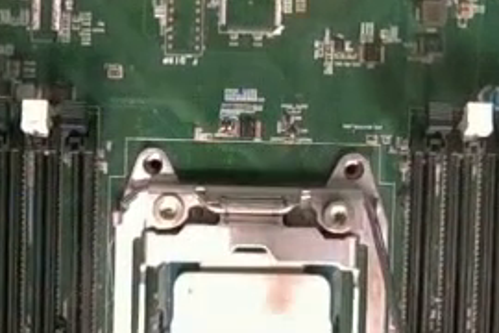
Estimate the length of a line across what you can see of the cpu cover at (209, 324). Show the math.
Real size ≈ 7.6 cm
Edges: (111, 324), (385, 324)
Size in the image = 385 − 111 = 274 px
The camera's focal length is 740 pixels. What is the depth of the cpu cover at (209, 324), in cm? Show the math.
Depth = focal length × real size ÷ size in the image = 740 × 7.6 ÷ 274 = 20.5 cm
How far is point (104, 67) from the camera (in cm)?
20.5
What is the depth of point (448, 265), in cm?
20.4
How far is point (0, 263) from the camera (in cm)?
20.3
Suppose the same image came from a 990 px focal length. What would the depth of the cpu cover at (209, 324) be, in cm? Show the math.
Depth = focal length × real size ÷ size in the image = 990 × 7.6 ÷ 274 = 27.5 cm
